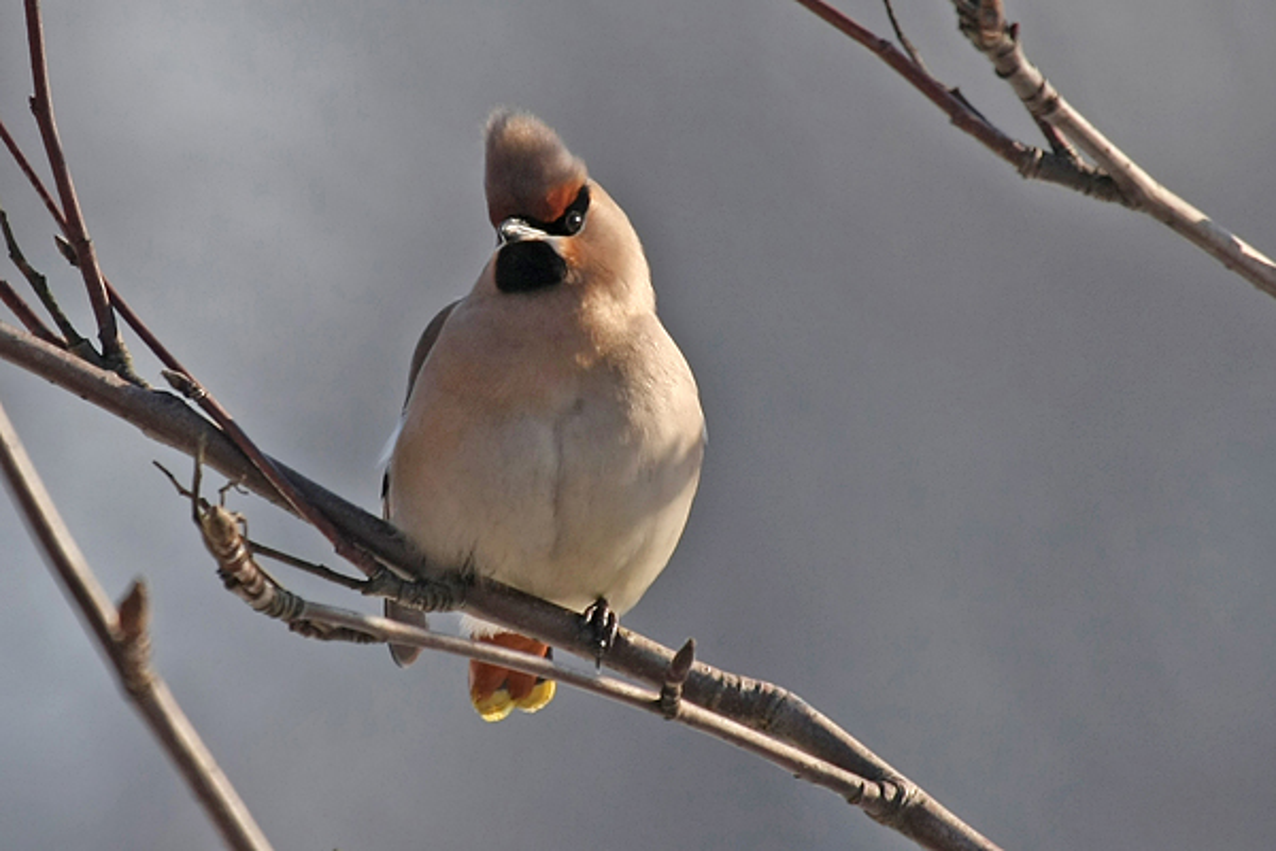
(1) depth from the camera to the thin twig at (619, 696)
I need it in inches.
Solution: 20.8 inches.
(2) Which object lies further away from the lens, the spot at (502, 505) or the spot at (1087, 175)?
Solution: The spot at (502, 505).
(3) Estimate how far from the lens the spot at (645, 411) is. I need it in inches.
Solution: 26.7 inches.
